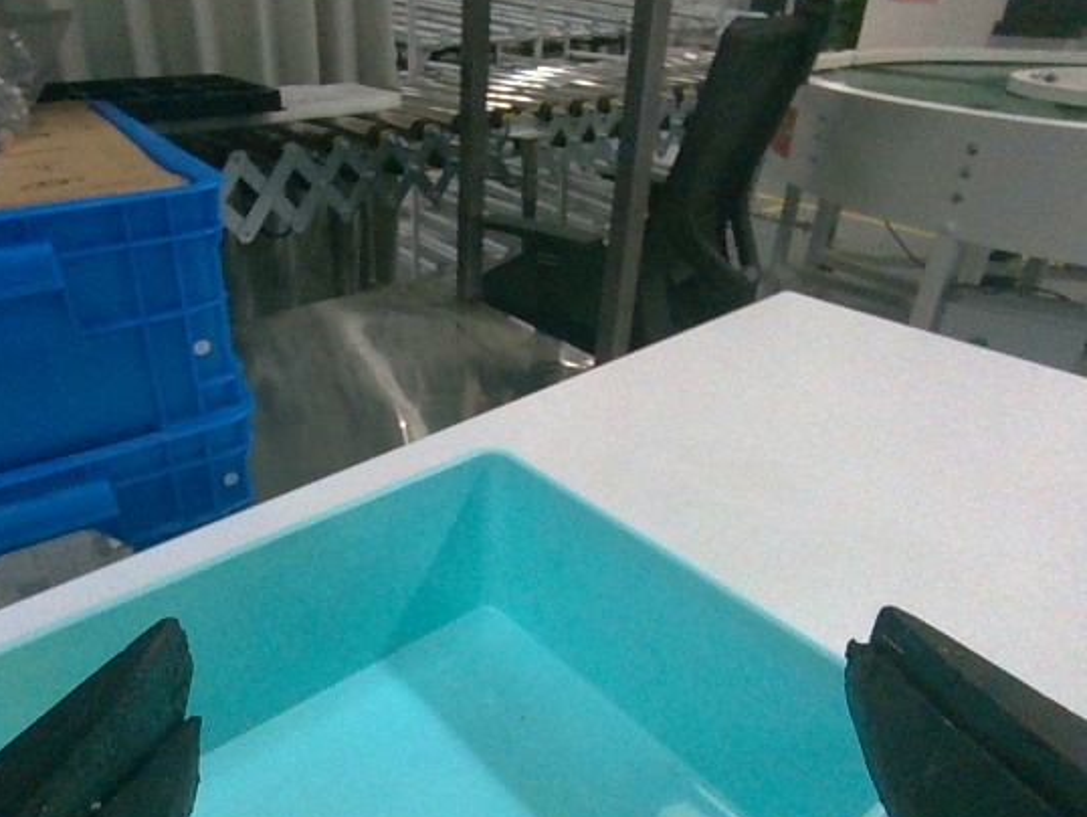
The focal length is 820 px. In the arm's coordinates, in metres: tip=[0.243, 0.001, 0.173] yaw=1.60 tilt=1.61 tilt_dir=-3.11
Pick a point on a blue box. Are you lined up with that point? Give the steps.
Blue box: pixel (469, 696)
Going straight down, the gripper lands: below the image
Error right in the image ≈ -0.002 m
Error up in the image ≈ 0.223 m
Image right, in the arm's axes = (cos(yaw), sin(yaw)) = (cos(1.60), sin(1.60)) = (-0.029, 1.000)
Image up, in the arm's axes = (-sin(yaw), cos(yaw)) = (-1.000, -0.029)
Move = error right * image right + error up * image up = -0.002 * (-0.029, 1.000) + 0.223 * (-1.000, -0.029) = (-0.223, -0.008) m
Target = tip + move = (0.243, 0.001) + (-0.223, -0.008) = (0.020, -0.007) m
Distance to move = sqrt((-0.223)^2 + (-0.008)^2) = 0.223 m
Lined up (within 0.02 m)? 0.223 >= 0.02, so no
